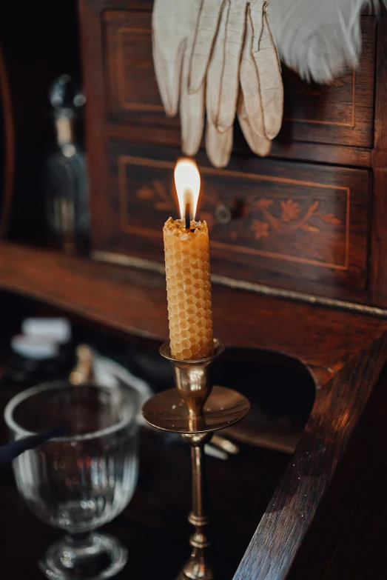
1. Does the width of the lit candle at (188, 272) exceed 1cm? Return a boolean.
True
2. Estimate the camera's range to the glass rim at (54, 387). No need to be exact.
Depth: 77cm.
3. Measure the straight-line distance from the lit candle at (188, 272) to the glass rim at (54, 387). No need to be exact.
Approximately 22cm.
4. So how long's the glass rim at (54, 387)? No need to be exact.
It's 8cm long.
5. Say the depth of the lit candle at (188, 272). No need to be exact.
58cm from the camera.
